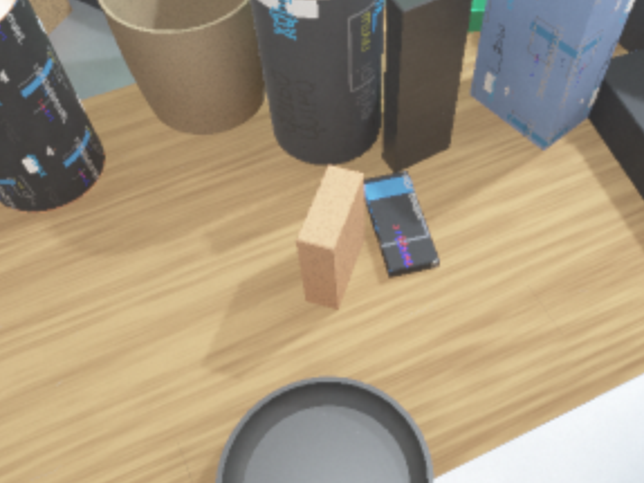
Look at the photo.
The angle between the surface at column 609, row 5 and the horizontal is 90 deg.
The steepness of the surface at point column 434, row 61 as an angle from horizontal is 90 deg.
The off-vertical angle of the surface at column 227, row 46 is 1 deg.
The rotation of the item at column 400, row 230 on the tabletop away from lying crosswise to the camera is 78 deg.
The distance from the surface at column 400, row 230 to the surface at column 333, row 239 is 7 centimetres.
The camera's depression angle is 56 deg.
